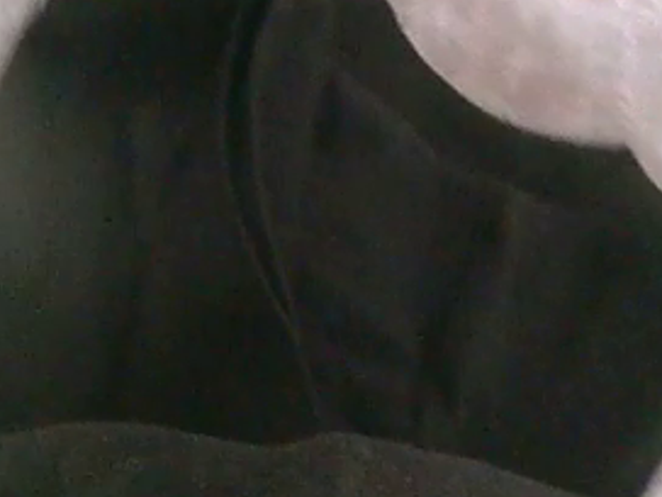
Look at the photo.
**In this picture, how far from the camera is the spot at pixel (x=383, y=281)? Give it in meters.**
0.283 meters

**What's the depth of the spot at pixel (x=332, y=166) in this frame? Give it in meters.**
0.268 meters

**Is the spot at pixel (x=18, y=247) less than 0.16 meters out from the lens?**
no

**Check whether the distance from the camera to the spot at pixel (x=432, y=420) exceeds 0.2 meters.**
yes

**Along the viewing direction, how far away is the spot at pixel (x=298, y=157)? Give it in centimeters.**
26.2 centimeters

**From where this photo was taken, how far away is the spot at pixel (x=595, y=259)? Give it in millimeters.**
322 millimeters

